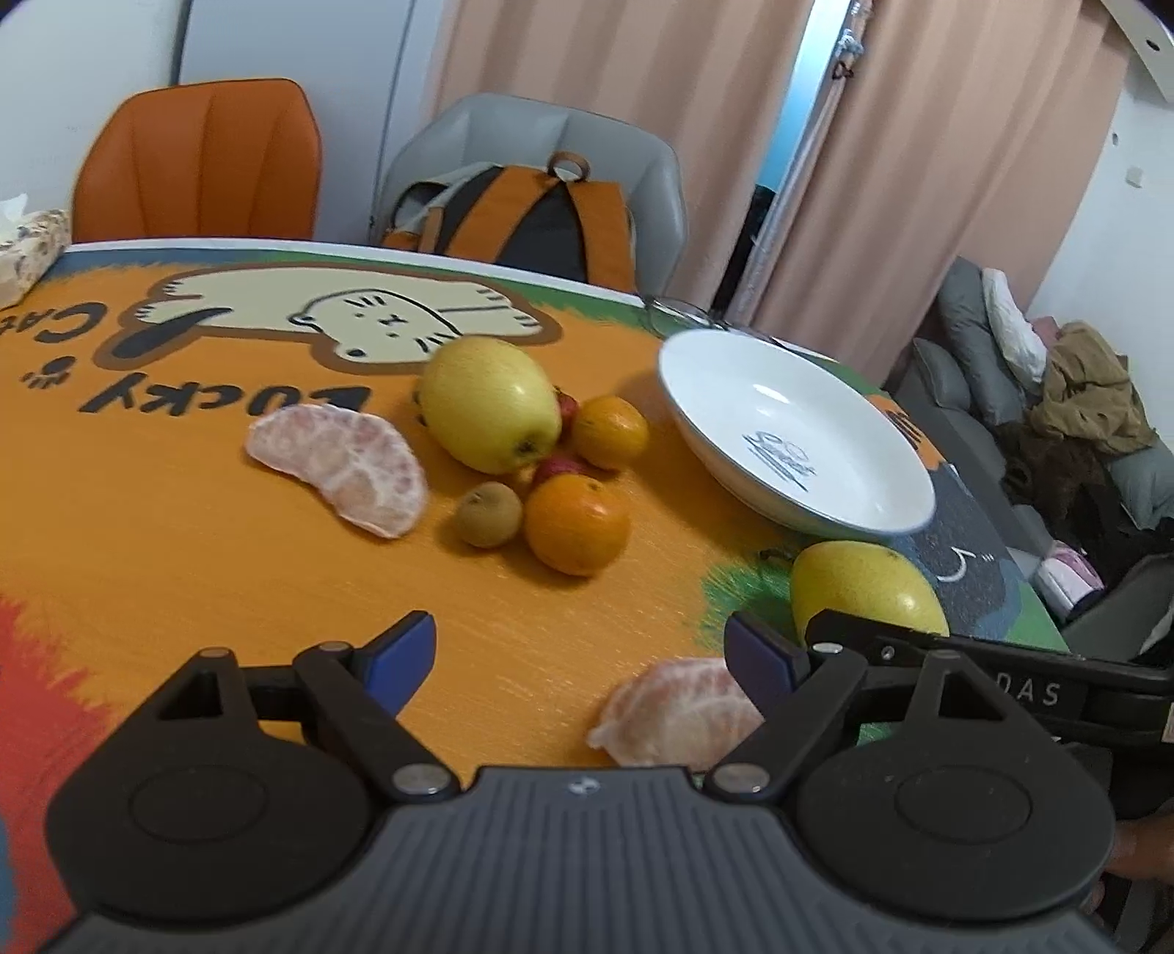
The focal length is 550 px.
After mirroring the image top-to-bottom, is the white plate @ x=789, y=439 on the left or right side?
=> right
If an object sitting exactly at the photo's centre swapped places with the white plate @ x=789, y=439, which way would that object move, left or right?
=> right
